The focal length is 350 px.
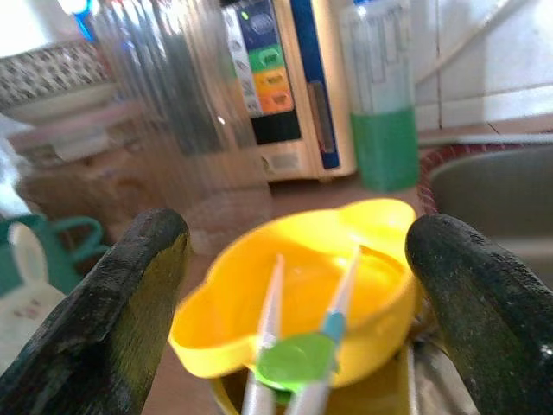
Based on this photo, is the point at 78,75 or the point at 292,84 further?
the point at 292,84

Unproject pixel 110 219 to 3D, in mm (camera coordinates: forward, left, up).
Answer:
(273, 133, -10)

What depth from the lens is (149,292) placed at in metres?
0.073

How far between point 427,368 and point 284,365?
84 millimetres

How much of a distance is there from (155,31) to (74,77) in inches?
2.84

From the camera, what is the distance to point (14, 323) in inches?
7.87

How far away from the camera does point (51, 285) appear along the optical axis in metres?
0.214

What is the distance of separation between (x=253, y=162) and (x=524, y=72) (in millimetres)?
375

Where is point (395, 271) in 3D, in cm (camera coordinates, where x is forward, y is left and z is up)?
(18.2, -6.2, -3.4)

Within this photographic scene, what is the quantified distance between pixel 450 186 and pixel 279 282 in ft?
0.966

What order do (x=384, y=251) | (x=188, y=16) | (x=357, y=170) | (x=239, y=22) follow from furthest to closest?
(x=357, y=170), (x=239, y=22), (x=188, y=16), (x=384, y=251)

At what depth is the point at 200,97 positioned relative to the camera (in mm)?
265

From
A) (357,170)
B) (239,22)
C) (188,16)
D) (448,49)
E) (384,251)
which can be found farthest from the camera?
(448,49)

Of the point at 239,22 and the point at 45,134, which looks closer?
the point at 45,134

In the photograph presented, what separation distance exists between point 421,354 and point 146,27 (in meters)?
0.260

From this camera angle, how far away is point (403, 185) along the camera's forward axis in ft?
1.127

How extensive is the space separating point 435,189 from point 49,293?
0.362 metres

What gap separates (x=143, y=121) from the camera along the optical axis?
270mm

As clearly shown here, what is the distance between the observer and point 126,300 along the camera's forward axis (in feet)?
0.209

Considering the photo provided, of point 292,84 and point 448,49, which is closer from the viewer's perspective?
point 292,84

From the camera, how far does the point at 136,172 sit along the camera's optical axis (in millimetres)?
279

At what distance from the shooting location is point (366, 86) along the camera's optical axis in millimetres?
304

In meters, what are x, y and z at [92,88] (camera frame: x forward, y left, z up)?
(0.263, 0.142, 0.090)
